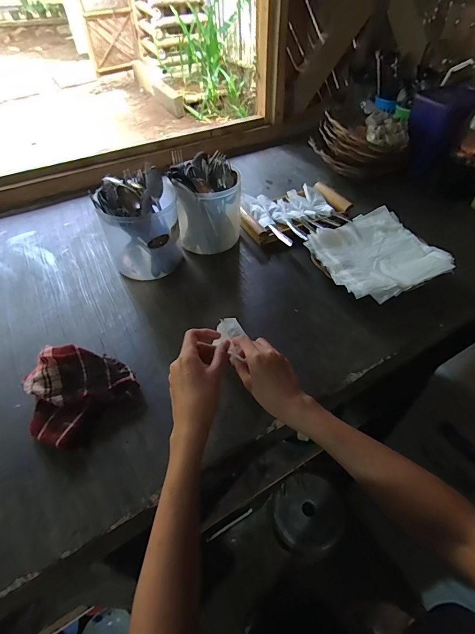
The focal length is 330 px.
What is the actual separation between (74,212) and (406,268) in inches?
29.71

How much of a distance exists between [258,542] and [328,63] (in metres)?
1.649

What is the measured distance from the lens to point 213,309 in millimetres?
601

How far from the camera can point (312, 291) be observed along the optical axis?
2.048ft

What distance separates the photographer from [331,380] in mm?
503

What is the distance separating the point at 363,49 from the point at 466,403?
106.1 centimetres

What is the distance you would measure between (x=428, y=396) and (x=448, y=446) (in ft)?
0.383

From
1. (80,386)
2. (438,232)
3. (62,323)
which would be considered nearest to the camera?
(80,386)

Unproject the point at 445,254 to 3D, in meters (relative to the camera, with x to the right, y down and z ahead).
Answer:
(0.382, -0.115, 0.616)

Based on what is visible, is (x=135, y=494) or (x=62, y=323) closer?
(x=135, y=494)

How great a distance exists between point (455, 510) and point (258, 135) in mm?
1072

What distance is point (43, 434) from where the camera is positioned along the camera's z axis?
41.6cm

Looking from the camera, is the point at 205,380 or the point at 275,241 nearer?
the point at 205,380

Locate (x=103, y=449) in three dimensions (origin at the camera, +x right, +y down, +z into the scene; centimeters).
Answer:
(-17.0, 16.9, 42.6)

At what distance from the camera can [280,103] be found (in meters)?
1.030

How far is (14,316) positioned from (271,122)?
0.925 metres

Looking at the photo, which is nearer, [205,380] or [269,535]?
[205,380]

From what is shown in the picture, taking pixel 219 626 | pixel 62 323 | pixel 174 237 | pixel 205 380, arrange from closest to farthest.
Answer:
pixel 205 380 → pixel 62 323 → pixel 174 237 → pixel 219 626

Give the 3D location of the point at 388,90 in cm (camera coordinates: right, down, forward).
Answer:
(44.8, -66.8, 99.0)

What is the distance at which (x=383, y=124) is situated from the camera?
85.4cm

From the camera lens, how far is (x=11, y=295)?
0.628 m

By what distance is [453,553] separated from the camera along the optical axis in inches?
12.10

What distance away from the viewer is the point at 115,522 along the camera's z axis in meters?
0.378
